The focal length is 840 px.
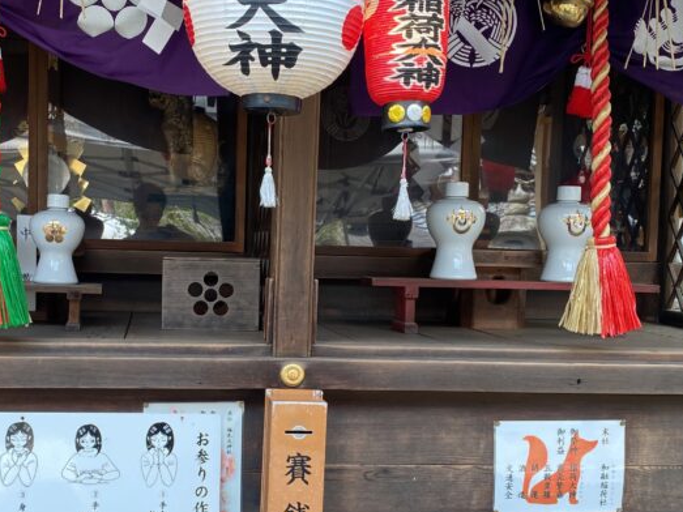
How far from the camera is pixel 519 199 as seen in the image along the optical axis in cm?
576

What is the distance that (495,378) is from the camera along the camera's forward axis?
4210mm

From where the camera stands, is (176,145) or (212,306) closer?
(212,306)

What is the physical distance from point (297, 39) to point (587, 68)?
2.48 metres

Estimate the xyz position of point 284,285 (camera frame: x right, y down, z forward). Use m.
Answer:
(-0.28, 0.15, 4.03)

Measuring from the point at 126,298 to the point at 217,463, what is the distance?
1.62m

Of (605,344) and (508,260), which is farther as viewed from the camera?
(508,260)

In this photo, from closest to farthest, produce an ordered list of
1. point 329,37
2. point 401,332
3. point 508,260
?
point 329,37 < point 401,332 < point 508,260

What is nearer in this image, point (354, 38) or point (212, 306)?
point (354, 38)

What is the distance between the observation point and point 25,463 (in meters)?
3.85

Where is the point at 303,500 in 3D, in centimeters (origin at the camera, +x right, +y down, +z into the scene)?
(-18, 117, 392)

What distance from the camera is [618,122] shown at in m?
6.01

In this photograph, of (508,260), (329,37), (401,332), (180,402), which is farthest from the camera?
(508,260)

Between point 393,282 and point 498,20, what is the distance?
151 centimetres

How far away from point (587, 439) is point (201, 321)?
211 cm

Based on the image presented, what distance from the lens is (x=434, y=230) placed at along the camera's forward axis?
5077 mm

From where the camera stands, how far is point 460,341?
4523mm

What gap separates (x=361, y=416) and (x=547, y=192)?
2.37m

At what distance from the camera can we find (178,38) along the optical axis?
4166 mm

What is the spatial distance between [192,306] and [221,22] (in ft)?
5.75

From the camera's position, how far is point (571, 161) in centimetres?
581

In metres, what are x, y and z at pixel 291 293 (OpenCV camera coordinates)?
(-0.24, 0.18, 4.04)

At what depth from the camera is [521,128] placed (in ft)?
19.0
